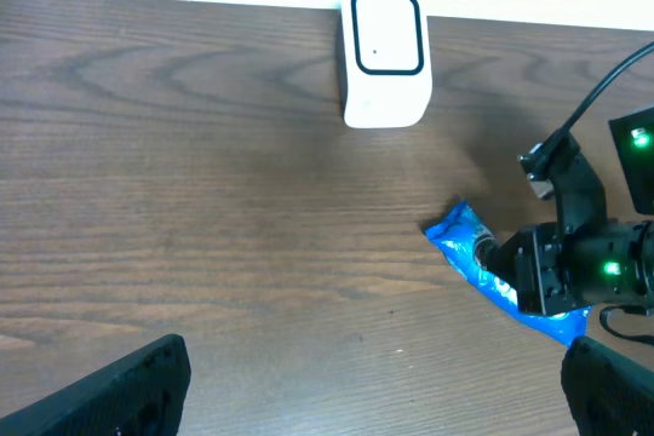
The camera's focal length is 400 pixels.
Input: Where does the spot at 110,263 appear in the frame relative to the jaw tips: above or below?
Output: In the frame, the spot at 110,263 is above the jaw tips.
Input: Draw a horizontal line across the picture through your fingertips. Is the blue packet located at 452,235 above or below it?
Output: In the picture, the blue packet located at 452,235 is above the fingertips.
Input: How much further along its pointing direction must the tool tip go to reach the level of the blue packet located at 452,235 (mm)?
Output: It's 274 mm.
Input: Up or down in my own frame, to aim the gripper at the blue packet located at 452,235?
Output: Move the gripper down.
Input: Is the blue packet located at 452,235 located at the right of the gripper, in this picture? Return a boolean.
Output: true
